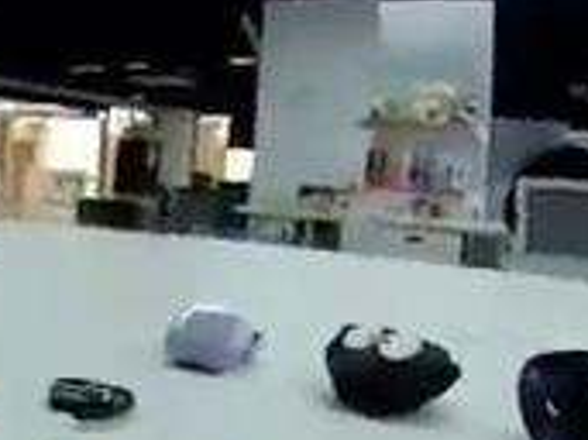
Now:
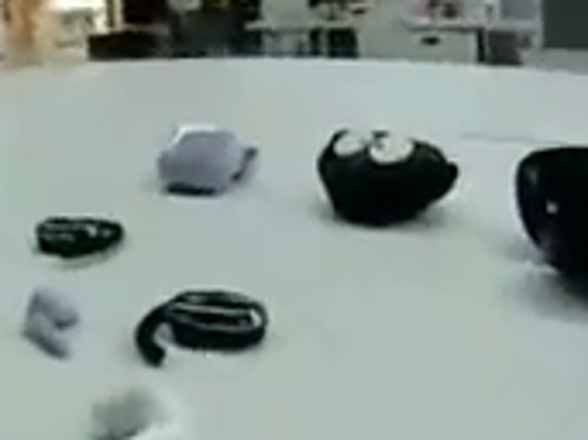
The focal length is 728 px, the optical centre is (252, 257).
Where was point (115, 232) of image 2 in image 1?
[127, 399]
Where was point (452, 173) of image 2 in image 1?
[455, 372]
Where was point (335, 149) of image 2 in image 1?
[343, 341]
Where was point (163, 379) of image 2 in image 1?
out of view
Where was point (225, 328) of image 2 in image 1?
out of view
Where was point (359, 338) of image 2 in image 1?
out of view
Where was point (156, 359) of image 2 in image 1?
out of view
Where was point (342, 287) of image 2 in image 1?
out of view
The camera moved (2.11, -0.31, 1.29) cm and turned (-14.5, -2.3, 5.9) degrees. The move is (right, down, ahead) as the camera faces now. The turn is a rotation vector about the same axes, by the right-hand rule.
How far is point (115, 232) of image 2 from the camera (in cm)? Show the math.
In image 1: (127, 399)
Lens distortion: small
Without the rotation = (127, 399) rotated by (14.5, 2.3, -5.9) degrees = (165, 223)
Shift in x = 165 − 115 = 50 px
Pixels from centre = 165 − 252 = -87 px
Depth = (focal length × move right − pixels from centre × move ahead) / shift = (728 × 2.11 − (-87) × 1.29) / 50 = (1536.08 − (-112.23)) / 50 = 1648.31 / 50 = 33.0 cm
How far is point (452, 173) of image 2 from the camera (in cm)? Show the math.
In image 1: (455, 372)
Lens distortion: too large to triangulate
Depth by eye ≈ 33.2 cm
